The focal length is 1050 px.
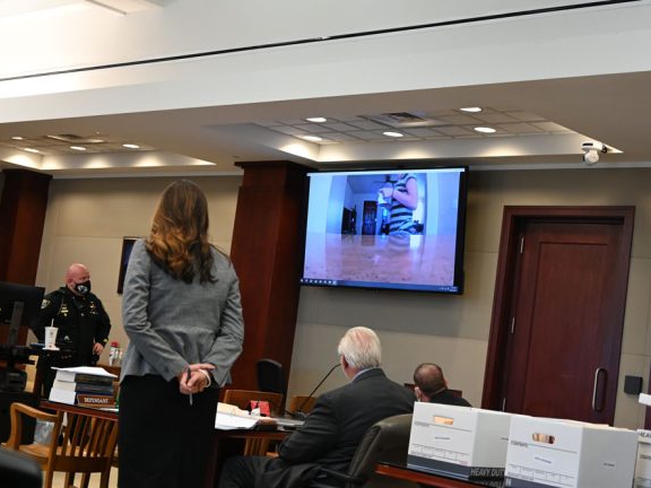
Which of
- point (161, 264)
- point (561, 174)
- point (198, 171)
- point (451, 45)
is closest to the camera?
point (161, 264)

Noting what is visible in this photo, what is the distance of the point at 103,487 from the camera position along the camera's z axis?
5.66m

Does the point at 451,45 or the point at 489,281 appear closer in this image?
the point at 451,45

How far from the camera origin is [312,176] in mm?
9798

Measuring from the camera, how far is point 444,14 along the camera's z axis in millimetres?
6472

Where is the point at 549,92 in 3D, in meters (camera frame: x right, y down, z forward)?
(1.33, -0.90, 6.19)

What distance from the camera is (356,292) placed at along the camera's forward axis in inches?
387

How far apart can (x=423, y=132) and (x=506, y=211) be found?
3.29 ft

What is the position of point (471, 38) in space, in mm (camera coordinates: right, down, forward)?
(882, -1236, 6291)

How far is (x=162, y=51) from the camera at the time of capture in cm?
823

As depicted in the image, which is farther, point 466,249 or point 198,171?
point 198,171

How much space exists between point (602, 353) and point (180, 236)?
5268mm

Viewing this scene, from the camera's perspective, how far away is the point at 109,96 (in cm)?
843

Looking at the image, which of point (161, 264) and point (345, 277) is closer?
point (161, 264)

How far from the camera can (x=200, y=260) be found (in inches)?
150

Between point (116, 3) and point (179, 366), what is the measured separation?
5146 mm

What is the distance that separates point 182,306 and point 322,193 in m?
6.02

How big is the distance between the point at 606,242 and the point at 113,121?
4.16 m

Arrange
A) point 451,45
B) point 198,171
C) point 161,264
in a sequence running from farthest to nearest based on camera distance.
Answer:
point 198,171, point 451,45, point 161,264

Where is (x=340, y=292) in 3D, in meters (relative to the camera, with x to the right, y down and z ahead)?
(0.15, 0.46, 9.95)

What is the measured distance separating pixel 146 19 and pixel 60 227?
17.3 feet

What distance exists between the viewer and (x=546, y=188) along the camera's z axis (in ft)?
28.7

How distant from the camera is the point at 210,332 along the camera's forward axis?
383cm
